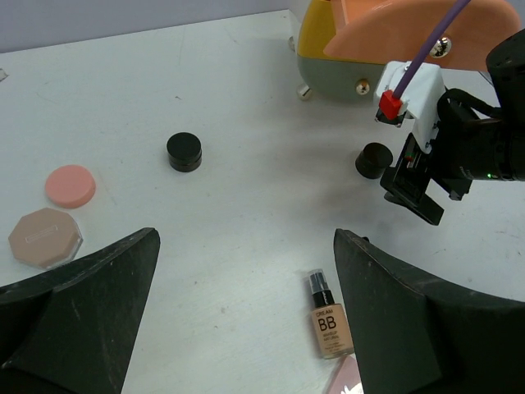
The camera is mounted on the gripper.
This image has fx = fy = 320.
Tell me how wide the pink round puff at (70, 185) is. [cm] 5.8
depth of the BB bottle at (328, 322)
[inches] 13.6
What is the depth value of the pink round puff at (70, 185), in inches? 15.6
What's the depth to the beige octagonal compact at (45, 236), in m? 0.351
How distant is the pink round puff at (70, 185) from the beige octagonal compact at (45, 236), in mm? 74
